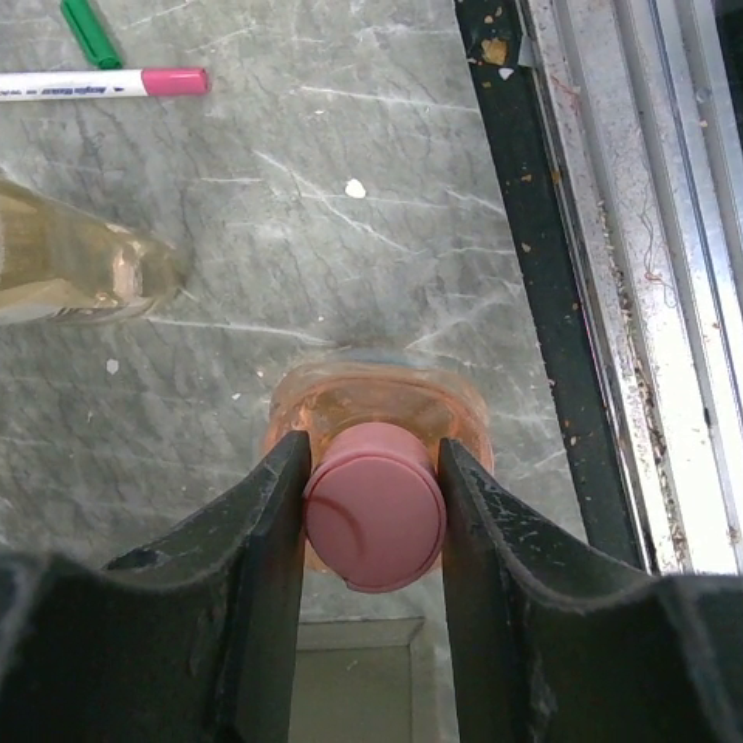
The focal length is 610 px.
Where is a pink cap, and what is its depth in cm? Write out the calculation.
Position in the image: (177, 81)
Edges: (143, 82), (208, 82)
Span in pixels = 208 - 143 = 65 px
True span: about 3.2 cm
Distance = focal length * true span / span in pixels = 610 * 3.2 / 65 = 30.0 cm
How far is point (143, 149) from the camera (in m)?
0.31
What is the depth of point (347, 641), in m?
0.33
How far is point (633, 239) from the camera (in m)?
0.32
